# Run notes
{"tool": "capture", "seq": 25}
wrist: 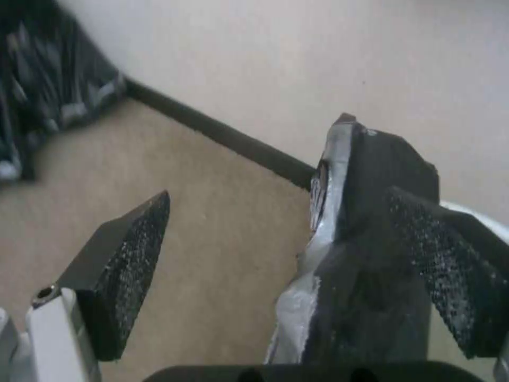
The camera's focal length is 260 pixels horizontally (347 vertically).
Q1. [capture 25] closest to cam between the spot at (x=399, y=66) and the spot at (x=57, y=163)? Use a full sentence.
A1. Checking the spot at (x=399, y=66) against the spot at (x=57, y=163), the one with less depth is the spot at (x=399, y=66).

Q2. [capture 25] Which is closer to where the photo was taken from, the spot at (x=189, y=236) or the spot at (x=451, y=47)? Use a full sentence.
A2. Of the spot at (x=189, y=236) and the spot at (x=451, y=47), the camera is closer to the spot at (x=451, y=47).

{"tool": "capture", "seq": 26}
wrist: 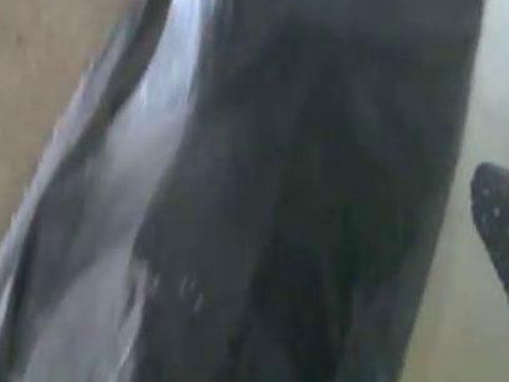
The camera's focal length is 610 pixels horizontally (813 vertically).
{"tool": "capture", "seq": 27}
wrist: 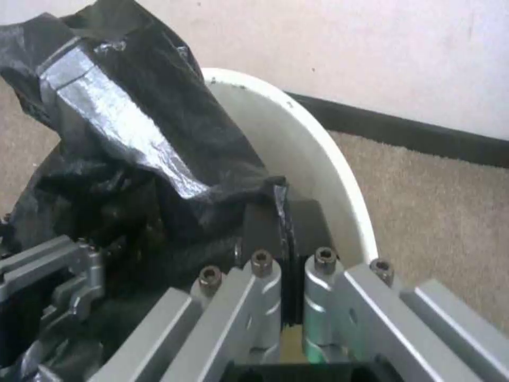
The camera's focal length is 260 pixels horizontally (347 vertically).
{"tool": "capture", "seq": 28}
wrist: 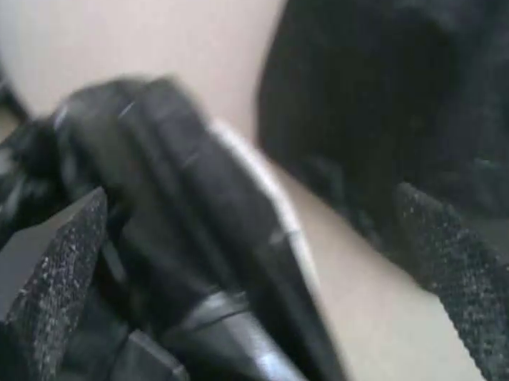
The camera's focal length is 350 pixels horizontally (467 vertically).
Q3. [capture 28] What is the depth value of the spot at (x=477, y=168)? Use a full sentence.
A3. Relative to the camera, the spot at (x=477, y=168) sits at a depth of 368 millimetres.

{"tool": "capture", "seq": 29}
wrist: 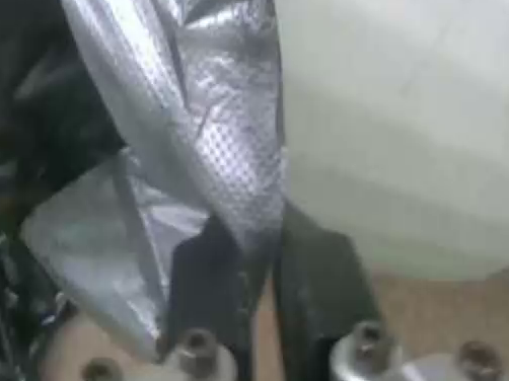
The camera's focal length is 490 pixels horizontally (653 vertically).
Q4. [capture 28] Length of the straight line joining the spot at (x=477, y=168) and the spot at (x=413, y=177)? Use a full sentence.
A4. The distance separating the spot at (x=477, y=168) and the spot at (x=413, y=177) is roughly 58 millimetres.

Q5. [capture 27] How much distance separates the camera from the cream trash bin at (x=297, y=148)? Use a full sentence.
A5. The camera's distance to the cream trash bin at (x=297, y=148) comes out to 235 millimetres.

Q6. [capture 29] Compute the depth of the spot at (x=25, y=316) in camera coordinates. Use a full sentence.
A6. The camera sees the spot at (x=25, y=316) at a depth of 1019 millimetres.

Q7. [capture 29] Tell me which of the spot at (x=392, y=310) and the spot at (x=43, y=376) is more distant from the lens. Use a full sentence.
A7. Seen from the camera, of the spot at (x=392, y=310) and the spot at (x=43, y=376) the further one is the spot at (x=43, y=376).

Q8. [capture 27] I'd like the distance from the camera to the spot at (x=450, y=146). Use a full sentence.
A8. The depth at the spot at (x=450, y=146) is 506 millimetres.

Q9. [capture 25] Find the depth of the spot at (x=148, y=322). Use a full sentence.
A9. The z-distance from the camera to the spot at (x=148, y=322) is 462 millimetres.

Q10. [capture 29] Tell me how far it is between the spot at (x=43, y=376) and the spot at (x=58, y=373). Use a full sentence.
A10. As the crow flies, the spot at (x=43, y=376) to the spot at (x=58, y=373) is 43 millimetres.

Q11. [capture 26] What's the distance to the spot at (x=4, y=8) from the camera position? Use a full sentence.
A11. The distance between the lens and the spot at (x=4, y=8) is 453 millimetres.

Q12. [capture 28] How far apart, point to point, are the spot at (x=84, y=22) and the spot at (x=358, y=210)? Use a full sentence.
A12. The spot at (x=84, y=22) and the spot at (x=358, y=210) are 543 millimetres apart.

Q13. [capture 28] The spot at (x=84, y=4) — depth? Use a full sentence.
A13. The distance between the lens and the spot at (x=84, y=4) is 603 millimetres.

